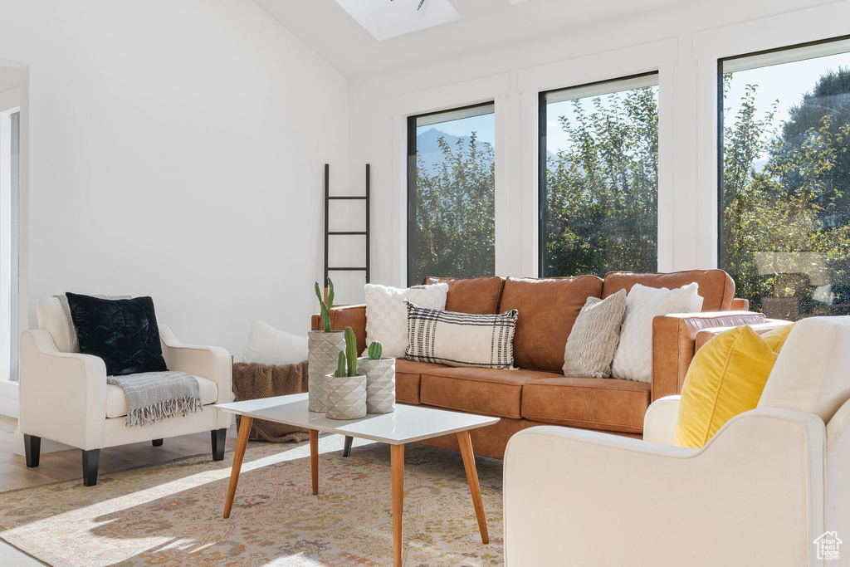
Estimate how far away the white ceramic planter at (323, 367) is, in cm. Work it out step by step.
Edges: (323, 330), (323, 413)
Physical span ~ 30.2 cm
Span in pixels = 413 - 330 = 83 px
Focal length ~ 690 px
Depth = focal length * physical span / span in pixels = 690 * 30.2 / 83 = 251.1 cm
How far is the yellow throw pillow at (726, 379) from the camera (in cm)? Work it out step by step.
Edges: (748, 326), (697, 448)
Physical span ~ 27.4 cm
Span in pixels = sqrt((748 - 697)**2 + (448 - 326)**2) = 132 px
Depth = focal length * physical span / span in pixels = 690 * 27.4 / 132 = 143.2 cm
